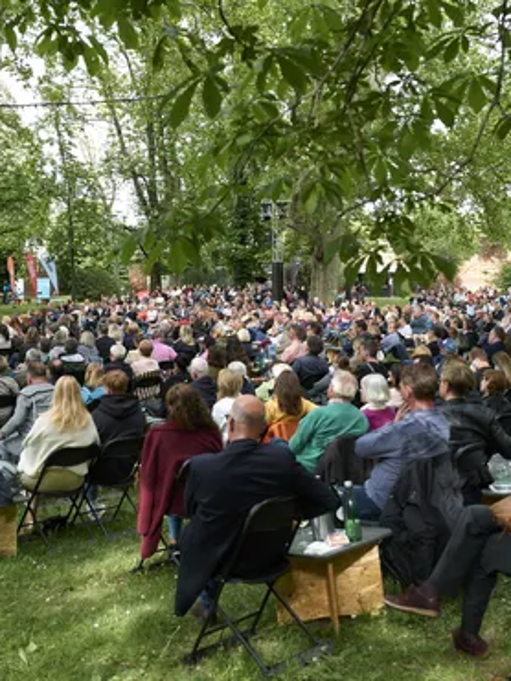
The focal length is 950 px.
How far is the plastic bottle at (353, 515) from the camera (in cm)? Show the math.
Endpoints: (344, 481), (356, 542)
Actual size ~ 30.2 cm
Apparent size = sqrt((356 - 344)**2 + (542 - 481)**2) = 62 px
Depth = focal length * actual size / apparent size = 950 * 30.2 / 62 = 462.7 cm
